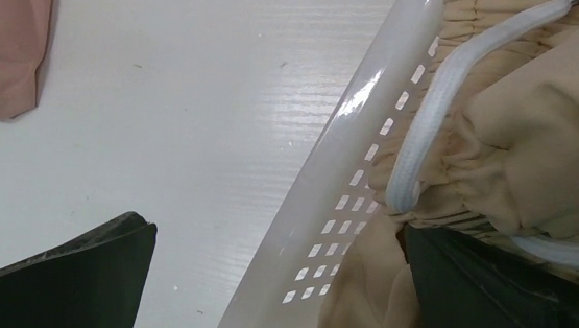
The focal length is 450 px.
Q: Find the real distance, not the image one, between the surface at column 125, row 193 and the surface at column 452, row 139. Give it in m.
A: 0.260 m.
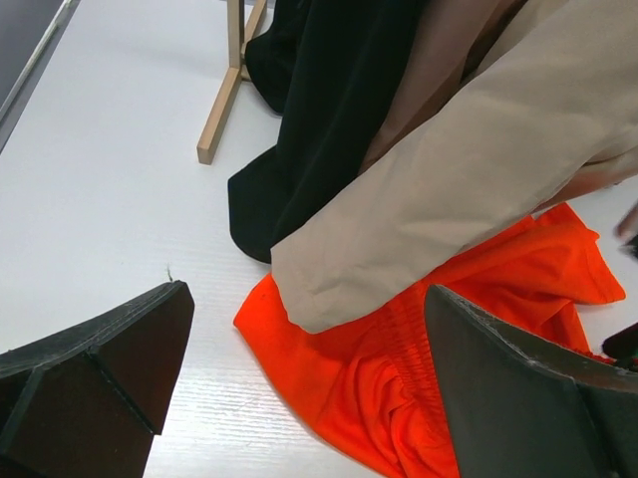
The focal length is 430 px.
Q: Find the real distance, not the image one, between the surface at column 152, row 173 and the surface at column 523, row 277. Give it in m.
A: 0.364 m.
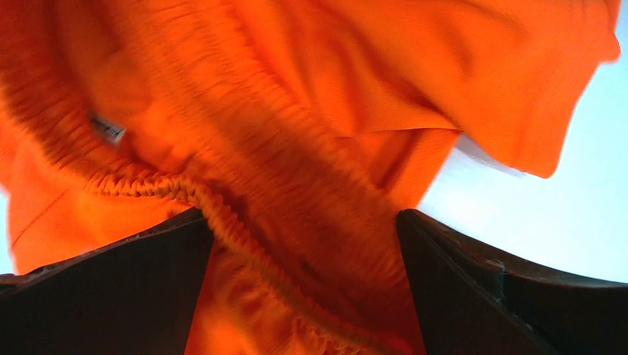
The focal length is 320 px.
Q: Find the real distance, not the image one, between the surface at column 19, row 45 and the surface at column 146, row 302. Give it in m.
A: 0.124 m.
